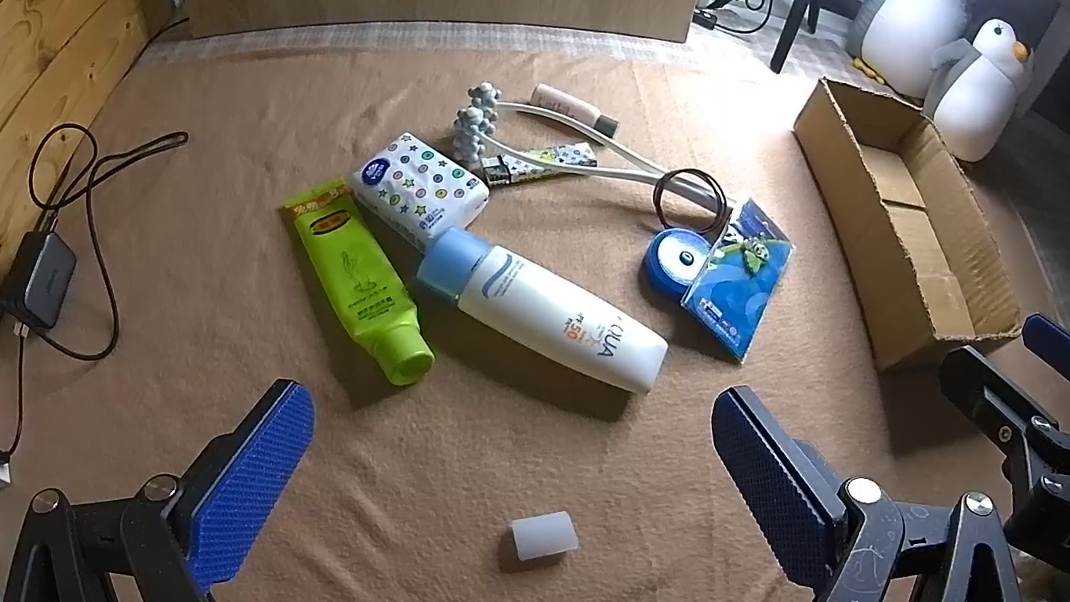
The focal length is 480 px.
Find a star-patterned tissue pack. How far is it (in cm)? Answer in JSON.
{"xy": [422, 189], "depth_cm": 29.2}
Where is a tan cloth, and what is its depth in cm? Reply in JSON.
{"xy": [432, 492], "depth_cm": 22.3}
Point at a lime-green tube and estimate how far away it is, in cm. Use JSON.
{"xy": [353, 273], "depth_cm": 27.6}
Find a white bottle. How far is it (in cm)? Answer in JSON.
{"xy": [551, 306], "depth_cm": 25.7}
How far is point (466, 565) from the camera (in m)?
0.203
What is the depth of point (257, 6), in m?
0.420
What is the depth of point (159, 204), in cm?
30.4
